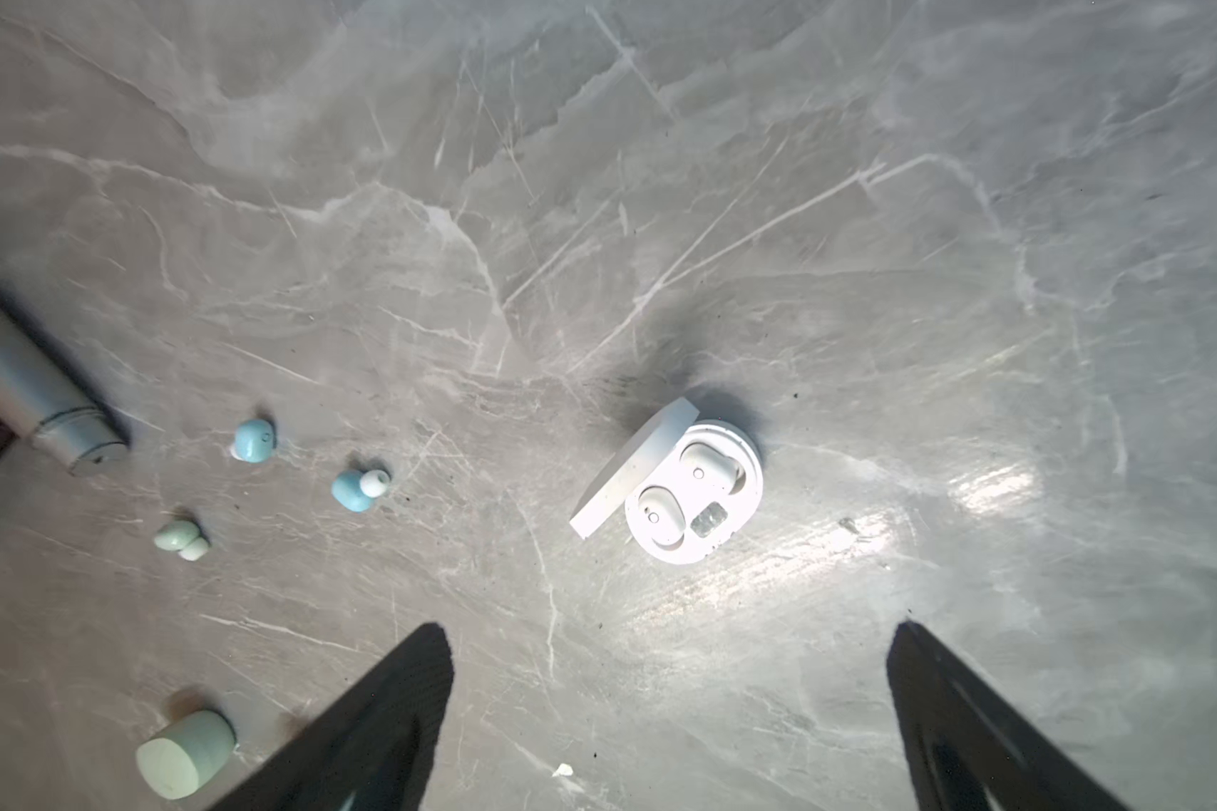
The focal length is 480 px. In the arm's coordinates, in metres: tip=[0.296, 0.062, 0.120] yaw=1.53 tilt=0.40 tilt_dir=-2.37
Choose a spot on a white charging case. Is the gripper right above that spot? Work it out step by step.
White charging case: at (691, 500)
Spot straight below the gripper: (729, 480)
Gap right in the image ~ -0.014 m
Gap up in the image ~ -0.010 m
Image right, in the arm's axes = (cos(yaw), sin(yaw)) = (cos(1.53), sin(1.53)) = (0.041, 0.999)
Image up, in the arm's axes = (-sin(yaw), cos(yaw)) = (-0.999, 0.041)
Move = gap right * image right + gap up * image up = -0.014 * (0.041, 0.999) + (-0.010) * (-0.999, 0.041) = (0.009, -0.014) m
New position = tip + move = (0.296, 0.062) + (0.009, -0.014) = (0.305, 0.048) m
Distance to move = sqrt(0.009**2 + (-0.014)**2) = 0.017 m
Lined up (within 0.02 m)? 0.017 < 0.02, so yes
